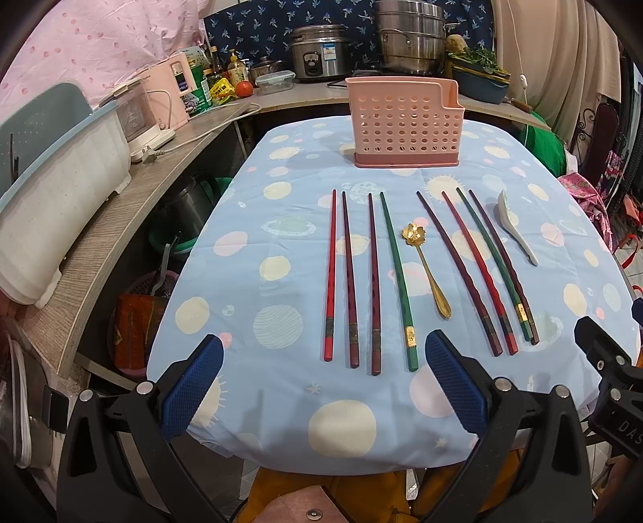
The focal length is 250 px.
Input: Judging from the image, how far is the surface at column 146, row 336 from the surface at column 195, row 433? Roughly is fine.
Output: around 35cm
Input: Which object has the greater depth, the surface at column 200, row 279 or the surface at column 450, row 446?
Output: the surface at column 200, row 279
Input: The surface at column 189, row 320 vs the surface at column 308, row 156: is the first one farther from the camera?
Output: no
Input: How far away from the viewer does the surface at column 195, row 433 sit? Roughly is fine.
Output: around 17cm
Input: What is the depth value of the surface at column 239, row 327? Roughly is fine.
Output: around 23cm
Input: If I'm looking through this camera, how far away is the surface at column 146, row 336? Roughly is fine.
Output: around 41cm
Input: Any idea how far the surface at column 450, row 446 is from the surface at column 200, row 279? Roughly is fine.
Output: around 31cm
